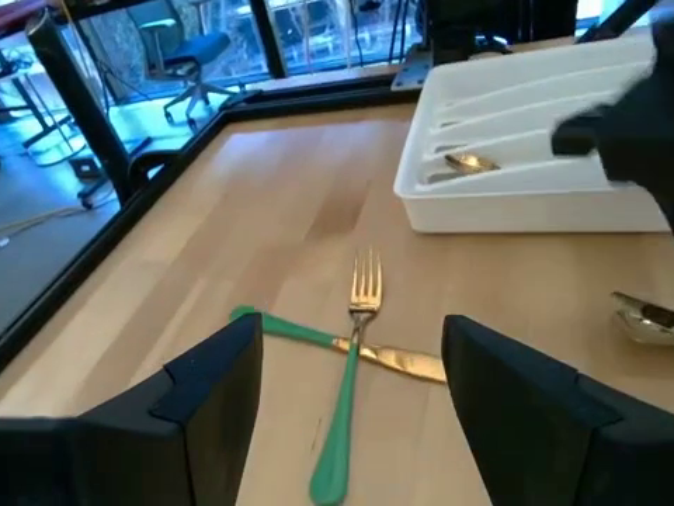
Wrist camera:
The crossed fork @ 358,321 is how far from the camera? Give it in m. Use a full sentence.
Looking through the camera, the crossed fork @ 358,321 is about 0.364 metres away.
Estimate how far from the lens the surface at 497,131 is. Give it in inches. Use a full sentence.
Relative to the camera, the surface at 497,131 sits at a depth of 20.1 inches.
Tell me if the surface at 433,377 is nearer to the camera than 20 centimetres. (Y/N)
N.
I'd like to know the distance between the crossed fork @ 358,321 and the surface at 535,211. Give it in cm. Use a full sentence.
Taking depth into account, the crossed fork @ 358,321 and the surface at 535,211 are 17.0 centimetres apart.
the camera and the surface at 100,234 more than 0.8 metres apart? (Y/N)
N.
